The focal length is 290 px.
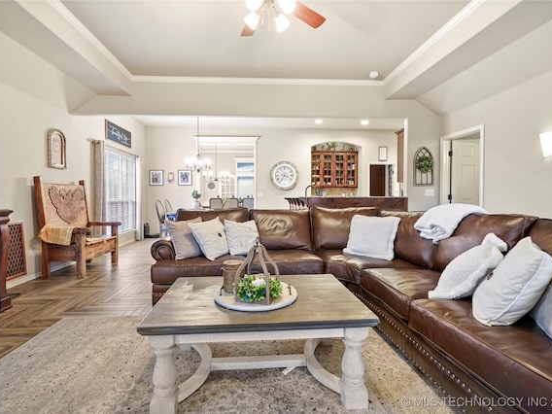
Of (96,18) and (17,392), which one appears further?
(96,18)

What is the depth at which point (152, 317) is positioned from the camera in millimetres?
1380

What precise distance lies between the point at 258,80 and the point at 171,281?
11.4 feet

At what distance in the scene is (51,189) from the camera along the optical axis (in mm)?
3793

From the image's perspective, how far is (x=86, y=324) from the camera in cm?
234

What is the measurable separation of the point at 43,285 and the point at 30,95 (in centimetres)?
227

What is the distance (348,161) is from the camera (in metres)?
8.01

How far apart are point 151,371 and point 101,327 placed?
0.88 m

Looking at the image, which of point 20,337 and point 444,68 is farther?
point 444,68

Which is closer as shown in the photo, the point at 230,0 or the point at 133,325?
the point at 133,325

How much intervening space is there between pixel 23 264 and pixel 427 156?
6.06 meters

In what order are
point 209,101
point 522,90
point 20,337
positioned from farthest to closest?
point 209,101
point 522,90
point 20,337

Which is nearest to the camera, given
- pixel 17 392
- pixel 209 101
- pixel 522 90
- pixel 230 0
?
pixel 17 392

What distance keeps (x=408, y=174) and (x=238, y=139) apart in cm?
440

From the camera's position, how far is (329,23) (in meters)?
3.20

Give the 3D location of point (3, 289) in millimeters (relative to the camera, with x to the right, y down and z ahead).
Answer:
(-2479, 746, 2586)

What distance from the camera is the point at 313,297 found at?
5.48 ft

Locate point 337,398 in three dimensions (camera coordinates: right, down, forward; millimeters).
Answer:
(311, 973, 1491)

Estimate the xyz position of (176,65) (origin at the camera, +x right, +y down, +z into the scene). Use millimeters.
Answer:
(-1426, -2016, 4130)

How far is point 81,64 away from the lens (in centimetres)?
349

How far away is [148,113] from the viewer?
179 inches

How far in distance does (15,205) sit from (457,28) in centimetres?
536

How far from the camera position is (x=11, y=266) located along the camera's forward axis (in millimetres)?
3237
